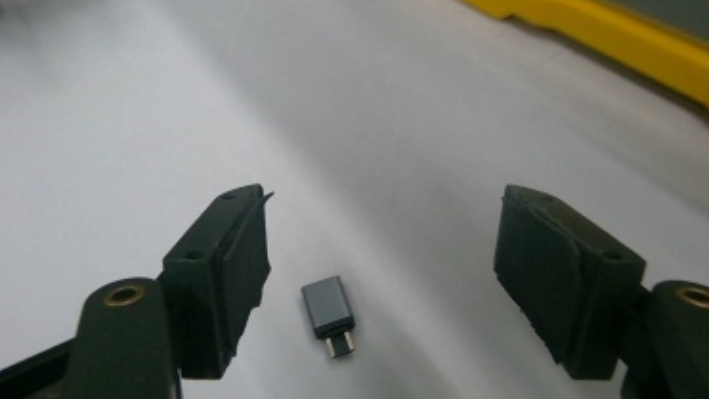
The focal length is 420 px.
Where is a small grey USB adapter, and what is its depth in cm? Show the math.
Location: (331, 317)
Opposite edges: (319, 281), (343, 353)
Apparent size = sqrt((343 - 319)**2 + (353 - 281)**2) = 76 px
Physical size ~ 2.6 cm
Depth = focal length * physical size / apparent size = 420 * 2.6 / 76 = 14.4 cm
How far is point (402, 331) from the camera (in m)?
0.144
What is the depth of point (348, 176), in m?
0.183
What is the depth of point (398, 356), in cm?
13.9
